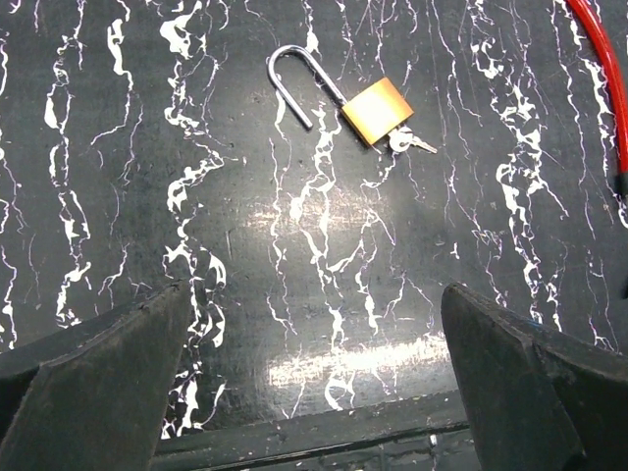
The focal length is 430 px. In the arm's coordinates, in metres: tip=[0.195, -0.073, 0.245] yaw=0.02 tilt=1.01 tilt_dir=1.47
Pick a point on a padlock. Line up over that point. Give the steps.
Padlock: at (376, 112)
Spot straight below the gripper: (269, 291)
Offset right in the picture: about 0.096 m
Offset up in the picture: about 0.166 m
Picture right, in the arm's axes = (cos(yaw), sin(yaw)) = (cos(0.02), sin(0.02)) = (1.000, 0.020)
Picture up, in the arm's axes = (-sin(yaw), cos(yaw)) = (-0.020, 1.000)
Move = offset right * picture right + offset up * picture up = 0.096 * (1.000, 0.020) + 0.166 * (-0.020, 1.000) = (0.093, 0.168) m
Goal = tip + move = (0.195, -0.073) + (0.093, 0.168) = (0.288, 0.095) m
Length of the move = sqrt(0.093^2 + 0.168^2) = 0.192 m
Lined up to begin with (within 0.02 m)? 0.192 >= 0.02, so no
